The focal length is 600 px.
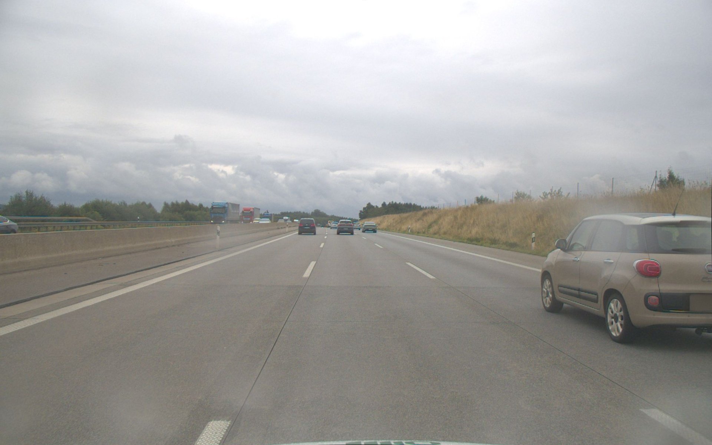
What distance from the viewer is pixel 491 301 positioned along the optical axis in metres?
11.6

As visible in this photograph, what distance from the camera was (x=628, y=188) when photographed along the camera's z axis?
37360 mm

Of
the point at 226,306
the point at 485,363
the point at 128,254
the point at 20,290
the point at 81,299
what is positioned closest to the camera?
the point at 485,363

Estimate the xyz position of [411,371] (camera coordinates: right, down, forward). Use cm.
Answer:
(51, 151, 621)

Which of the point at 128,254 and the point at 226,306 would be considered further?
the point at 128,254

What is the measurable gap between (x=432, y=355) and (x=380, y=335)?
4.59ft

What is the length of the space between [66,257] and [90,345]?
11608mm

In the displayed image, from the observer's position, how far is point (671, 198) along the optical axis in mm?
31006

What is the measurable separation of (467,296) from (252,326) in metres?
5.33

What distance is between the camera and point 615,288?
7.97 meters

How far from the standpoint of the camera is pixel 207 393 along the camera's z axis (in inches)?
210

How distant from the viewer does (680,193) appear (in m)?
31.0

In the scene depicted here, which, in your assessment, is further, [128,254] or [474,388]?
[128,254]

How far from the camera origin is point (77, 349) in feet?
23.1

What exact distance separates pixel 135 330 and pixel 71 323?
1.17m

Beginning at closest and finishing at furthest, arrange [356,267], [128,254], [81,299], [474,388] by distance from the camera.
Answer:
[474,388] → [81,299] → [356,267] → [128,254]

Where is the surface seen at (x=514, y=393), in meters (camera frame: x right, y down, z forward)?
(1.37, 1.50, 5.39)

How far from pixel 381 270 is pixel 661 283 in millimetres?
11841

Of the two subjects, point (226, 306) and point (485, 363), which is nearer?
point (485, 363)

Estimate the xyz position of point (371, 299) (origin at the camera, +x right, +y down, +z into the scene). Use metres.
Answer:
(0.20, 1.50, 11.70)

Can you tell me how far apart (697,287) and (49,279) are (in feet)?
44.1

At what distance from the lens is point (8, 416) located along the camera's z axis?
15.3 feet

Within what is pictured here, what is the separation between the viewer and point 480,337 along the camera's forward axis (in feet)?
25.9
